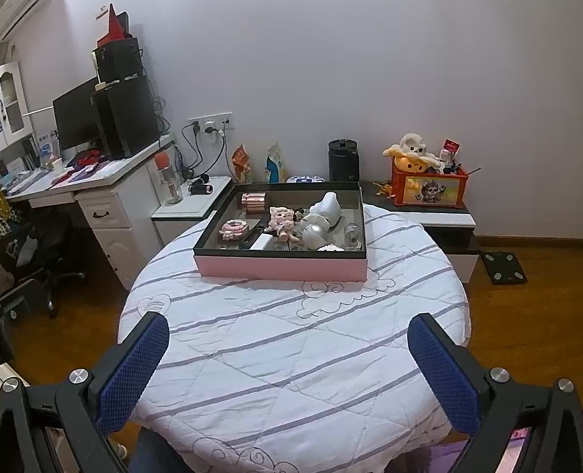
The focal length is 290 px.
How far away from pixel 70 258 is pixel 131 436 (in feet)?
3.931

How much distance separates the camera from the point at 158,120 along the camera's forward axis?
136.6 centimetres

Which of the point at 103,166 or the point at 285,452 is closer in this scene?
the point at 285,452

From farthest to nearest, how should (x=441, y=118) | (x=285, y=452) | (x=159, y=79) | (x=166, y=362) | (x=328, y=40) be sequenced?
(x=159, y=79)
(x=441, y=118)
(x=328, y=40)
(x=166, y=362)
(x=285, y=452)

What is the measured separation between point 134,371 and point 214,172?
153.3 cm

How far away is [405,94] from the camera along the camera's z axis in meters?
1.108

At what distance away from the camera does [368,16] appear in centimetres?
92.8

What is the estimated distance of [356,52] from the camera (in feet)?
3.416

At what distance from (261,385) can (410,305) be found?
0.767 feet

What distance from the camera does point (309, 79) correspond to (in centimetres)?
115.5

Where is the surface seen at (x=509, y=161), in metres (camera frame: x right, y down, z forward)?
(1.153, -0.393, 1.147)

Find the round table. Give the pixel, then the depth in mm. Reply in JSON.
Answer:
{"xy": [291, 356], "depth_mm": 340}

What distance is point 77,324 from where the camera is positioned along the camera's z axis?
128.3 centimetres

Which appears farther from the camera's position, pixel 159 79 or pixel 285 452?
pixel 159 79

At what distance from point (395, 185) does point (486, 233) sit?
2.526 feet

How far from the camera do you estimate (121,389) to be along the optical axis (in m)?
0.068

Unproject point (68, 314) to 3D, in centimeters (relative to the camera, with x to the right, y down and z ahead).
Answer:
(-139.6, 49.6, 134.1)

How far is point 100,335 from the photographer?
48.18 inches
